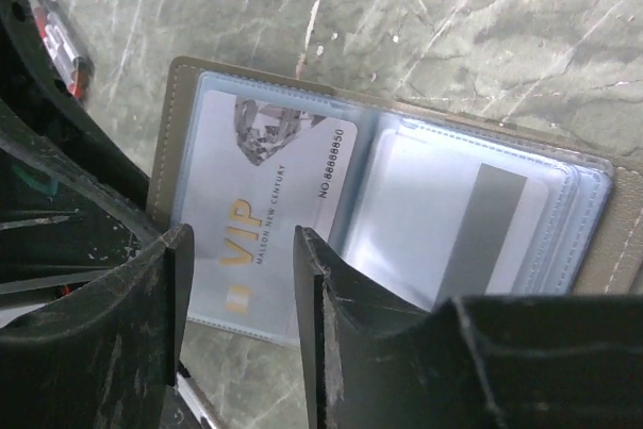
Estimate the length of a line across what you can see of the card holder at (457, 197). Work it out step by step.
Physical span ~ 14.2 cm
Edges: (151, 182), (628, 284)
Span in pixels = sqrt((628 - 151)**2 + (284 - 182)**2) = 488 px
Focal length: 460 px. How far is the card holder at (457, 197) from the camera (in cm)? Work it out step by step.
Depth = focal length * physical span / span in pixels = 460 * 14.2 / 488 = 13.4 cm
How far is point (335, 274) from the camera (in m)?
0.100
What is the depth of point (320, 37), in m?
0.189
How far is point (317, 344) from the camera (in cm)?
9.0
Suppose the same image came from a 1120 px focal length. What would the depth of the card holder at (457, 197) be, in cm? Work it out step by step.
Depth = focal length * physical span / span in pixels = 1120 * 14.2 / 488 = 32.6 cm
